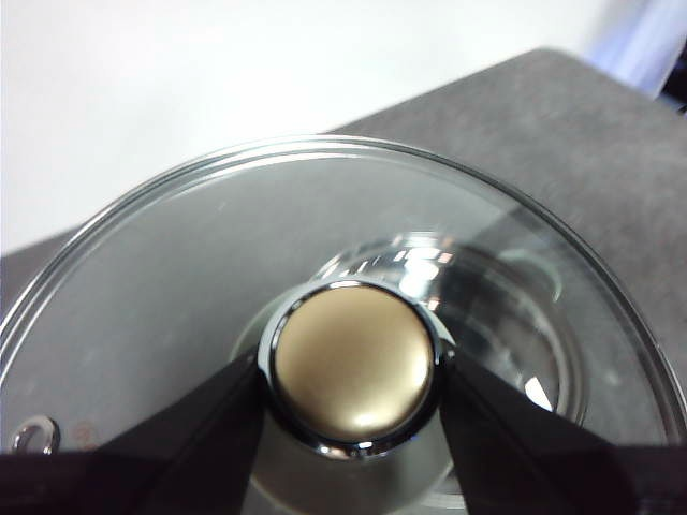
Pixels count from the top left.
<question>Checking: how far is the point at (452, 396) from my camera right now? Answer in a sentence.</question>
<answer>I'd say 11.0 centimeters.</answer>
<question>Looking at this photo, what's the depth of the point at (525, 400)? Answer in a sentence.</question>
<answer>It's 9.6 centimeters away.</answer>
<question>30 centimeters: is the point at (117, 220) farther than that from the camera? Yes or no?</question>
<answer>No</answer>
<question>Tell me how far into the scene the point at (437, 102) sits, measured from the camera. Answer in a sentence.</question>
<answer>Its depth is about 84.3 centimeters.</answer>
